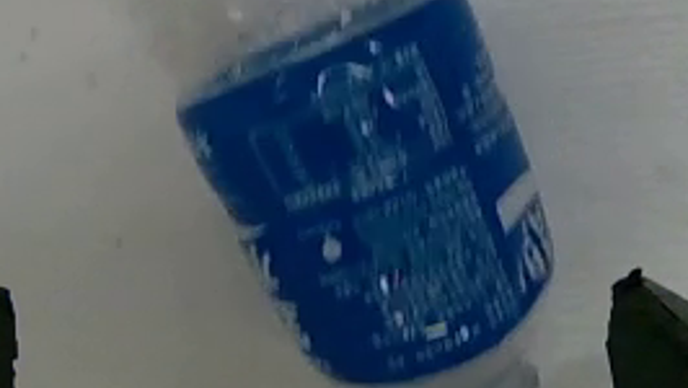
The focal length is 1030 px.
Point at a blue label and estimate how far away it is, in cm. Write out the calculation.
Position in the image: (360, 153)
Edges: (312, 34), (455, 364)
Size in the image = sqrt((455 - 312)**2 + (364 - 34)**2) = 360 px
Physical size ~ 7.1 cm
Distance from the camera = focal length * physical size / size in the image = 1030 * 7.1 / 360 = 20.3 cm
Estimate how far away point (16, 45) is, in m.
0.260
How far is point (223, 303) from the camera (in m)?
0.272
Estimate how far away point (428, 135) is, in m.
0.195
